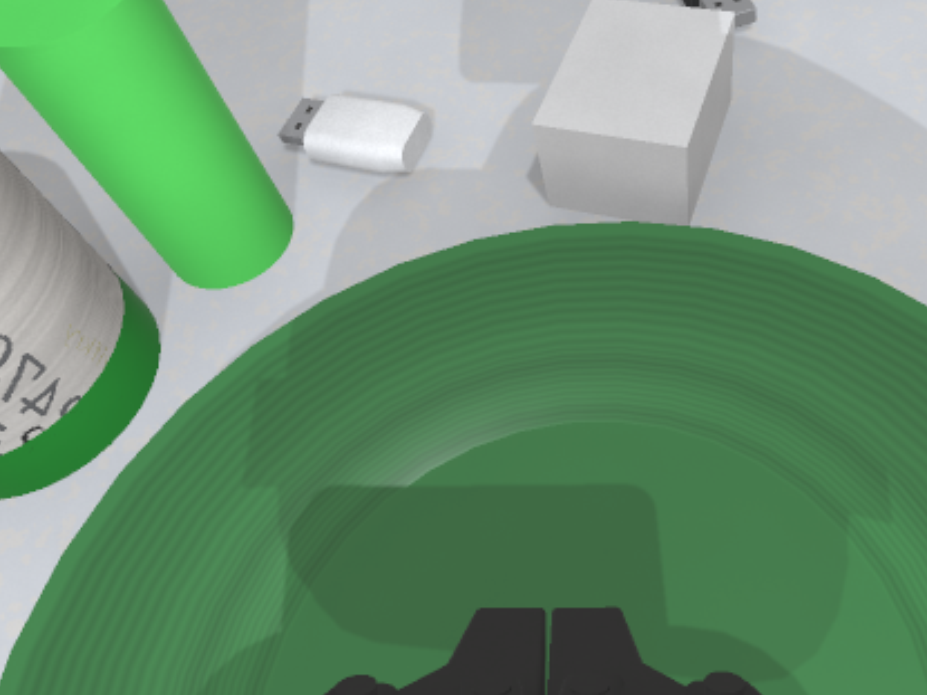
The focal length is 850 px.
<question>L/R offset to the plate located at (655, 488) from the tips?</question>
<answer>0.7 inches right</answer>
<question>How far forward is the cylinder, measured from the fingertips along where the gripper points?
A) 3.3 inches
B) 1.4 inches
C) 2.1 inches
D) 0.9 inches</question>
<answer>C</answer>
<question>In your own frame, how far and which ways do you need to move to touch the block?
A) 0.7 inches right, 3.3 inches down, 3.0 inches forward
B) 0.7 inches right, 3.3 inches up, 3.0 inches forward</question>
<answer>B</answer>
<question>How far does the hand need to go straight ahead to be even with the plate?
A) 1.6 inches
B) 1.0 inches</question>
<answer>A</answer>
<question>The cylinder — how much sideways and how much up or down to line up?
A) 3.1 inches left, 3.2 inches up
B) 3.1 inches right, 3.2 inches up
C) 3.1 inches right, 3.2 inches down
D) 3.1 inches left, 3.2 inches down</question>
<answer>A</answer>
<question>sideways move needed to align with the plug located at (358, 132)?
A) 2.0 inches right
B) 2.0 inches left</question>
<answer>B</answer>
